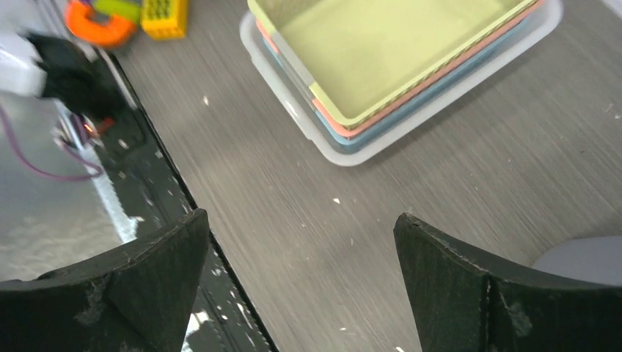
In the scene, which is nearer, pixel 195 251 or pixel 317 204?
pixel 195 251

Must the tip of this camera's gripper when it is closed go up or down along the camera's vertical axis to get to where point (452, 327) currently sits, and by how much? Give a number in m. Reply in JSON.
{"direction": "down", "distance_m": 0.025}

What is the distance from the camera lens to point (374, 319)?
0.450 meters

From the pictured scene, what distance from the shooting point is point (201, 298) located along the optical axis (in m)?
0.483

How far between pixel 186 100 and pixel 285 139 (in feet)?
0.626

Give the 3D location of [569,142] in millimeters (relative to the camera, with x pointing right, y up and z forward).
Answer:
(380, 54, 455)

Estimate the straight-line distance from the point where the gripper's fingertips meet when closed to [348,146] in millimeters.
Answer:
260

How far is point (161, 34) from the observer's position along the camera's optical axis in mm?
557

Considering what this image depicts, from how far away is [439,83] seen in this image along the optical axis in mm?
377

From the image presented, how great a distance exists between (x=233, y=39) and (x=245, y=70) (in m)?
0.065

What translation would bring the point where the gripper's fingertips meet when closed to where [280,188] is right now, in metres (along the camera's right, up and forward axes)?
(-0.039, 0.004, 0.350)

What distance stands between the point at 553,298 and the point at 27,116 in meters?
0.780

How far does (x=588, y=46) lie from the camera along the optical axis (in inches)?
18.62

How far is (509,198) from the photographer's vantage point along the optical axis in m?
0.453

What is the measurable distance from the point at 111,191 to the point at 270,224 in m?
0.279

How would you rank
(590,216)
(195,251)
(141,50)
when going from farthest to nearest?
(141,50), (590,216), (195,251)

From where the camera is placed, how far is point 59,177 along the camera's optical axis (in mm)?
545

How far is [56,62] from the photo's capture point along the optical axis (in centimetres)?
41.8

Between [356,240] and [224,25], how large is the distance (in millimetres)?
435

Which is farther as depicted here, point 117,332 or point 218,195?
point 218,195

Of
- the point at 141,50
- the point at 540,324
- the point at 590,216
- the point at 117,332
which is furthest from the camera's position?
the point at 141,50

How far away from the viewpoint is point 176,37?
1.863 ft

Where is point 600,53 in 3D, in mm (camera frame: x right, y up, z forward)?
(437, 188, 469)

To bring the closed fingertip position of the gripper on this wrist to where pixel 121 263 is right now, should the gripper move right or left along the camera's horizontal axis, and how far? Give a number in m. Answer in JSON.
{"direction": "left", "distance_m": 0.046}

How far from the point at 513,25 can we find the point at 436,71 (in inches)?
4.59

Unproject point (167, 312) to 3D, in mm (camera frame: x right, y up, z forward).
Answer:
(-46, -44, 105)

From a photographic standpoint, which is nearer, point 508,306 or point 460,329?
point 508,306
